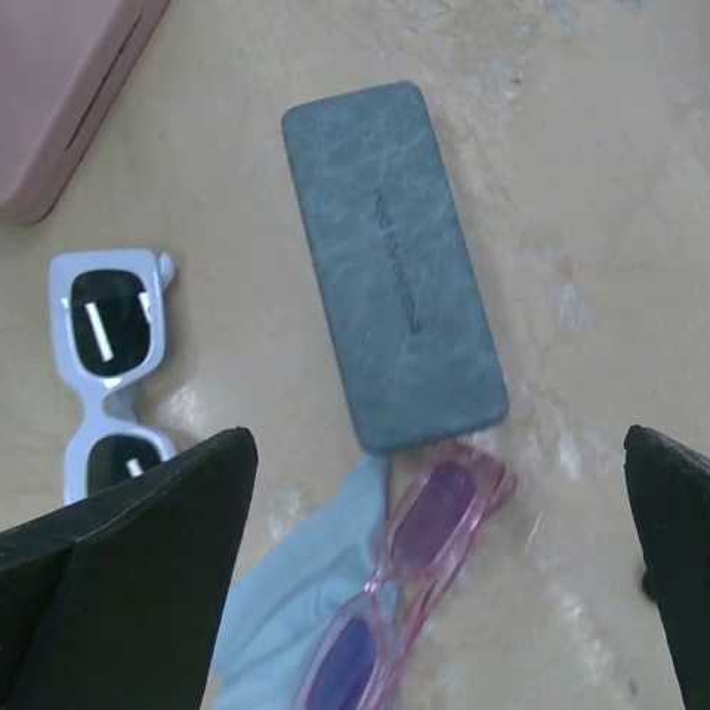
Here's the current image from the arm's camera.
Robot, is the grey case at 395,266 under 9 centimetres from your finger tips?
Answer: Nope
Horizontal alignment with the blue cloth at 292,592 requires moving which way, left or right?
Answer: Left
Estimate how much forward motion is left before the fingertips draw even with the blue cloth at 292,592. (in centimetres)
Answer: 3.9 centimetres
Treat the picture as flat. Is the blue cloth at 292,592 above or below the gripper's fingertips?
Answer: Below
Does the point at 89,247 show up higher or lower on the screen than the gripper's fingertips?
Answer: Higher
